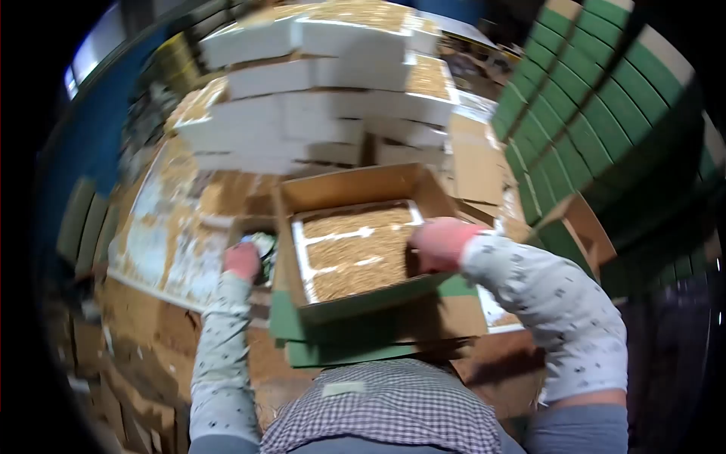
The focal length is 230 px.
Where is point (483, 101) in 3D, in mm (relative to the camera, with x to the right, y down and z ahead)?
(583, -793, 1163)

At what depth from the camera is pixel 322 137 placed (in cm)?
51.1

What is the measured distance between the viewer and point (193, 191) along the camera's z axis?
2.015ft

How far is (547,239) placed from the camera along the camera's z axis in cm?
53.7

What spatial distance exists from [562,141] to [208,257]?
3.901 feet

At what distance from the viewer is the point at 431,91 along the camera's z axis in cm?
41.9

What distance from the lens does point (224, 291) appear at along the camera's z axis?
1.060 ft

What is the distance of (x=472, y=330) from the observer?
0.46 metres

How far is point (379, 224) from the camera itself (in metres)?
0.43

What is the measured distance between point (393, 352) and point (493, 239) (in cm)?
31.3

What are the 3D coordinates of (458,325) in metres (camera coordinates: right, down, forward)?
(0.153, 0.199, 0.456)

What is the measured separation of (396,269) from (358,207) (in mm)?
139

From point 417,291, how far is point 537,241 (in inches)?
15.85

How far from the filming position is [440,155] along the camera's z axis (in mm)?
568

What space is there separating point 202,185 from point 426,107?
0.73 m

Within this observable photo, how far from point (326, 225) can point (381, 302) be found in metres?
0.17

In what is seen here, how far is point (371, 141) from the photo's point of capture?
1.868ft

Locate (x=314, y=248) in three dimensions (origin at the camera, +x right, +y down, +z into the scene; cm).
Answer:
(-12.0, 2.5, 37.5)
